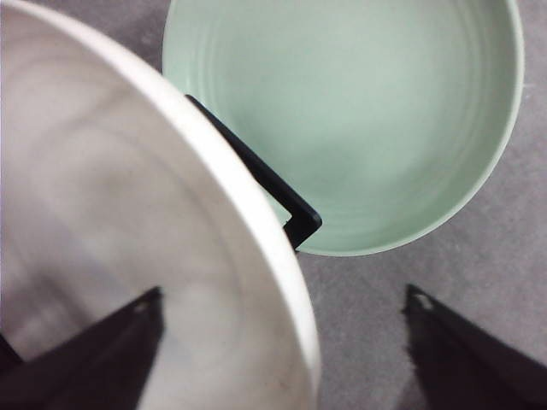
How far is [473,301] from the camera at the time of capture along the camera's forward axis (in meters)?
0.313

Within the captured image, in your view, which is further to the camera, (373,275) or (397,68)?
(373,275)

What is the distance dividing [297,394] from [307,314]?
3.7cm

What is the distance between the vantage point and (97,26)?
31.9cm

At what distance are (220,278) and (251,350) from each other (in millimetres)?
29

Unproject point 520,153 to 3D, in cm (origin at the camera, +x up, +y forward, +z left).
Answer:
(5.0, 38.4, -23.2)

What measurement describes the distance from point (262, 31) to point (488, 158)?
6.06 inches

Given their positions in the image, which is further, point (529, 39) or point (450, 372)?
point (529, 39)

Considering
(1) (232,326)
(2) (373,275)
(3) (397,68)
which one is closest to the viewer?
(1) (232,326)

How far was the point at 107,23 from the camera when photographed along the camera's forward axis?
32.2cm

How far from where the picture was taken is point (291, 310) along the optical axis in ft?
0.314

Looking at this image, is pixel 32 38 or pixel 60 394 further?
pixel 32 38

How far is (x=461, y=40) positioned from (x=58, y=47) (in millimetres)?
184

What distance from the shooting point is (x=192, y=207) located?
0.426ft

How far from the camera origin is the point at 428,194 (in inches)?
8.87

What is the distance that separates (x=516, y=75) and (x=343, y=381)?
21.1 centimetres

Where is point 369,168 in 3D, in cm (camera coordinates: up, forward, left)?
(2.3, 24.6, -5.4)

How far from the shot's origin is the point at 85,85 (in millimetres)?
120

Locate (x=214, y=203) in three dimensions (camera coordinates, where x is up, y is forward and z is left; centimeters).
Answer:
(0.0, 12.2, 2.2)

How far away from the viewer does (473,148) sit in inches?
8.06

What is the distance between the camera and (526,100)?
414mm

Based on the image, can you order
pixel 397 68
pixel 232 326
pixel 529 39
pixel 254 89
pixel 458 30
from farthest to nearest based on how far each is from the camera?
1. pixel 529 39
2. pixel 254 89
3. pixel 397 68
4. pixel 458 30
5. pixel 232 326

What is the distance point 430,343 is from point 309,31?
19.8cm
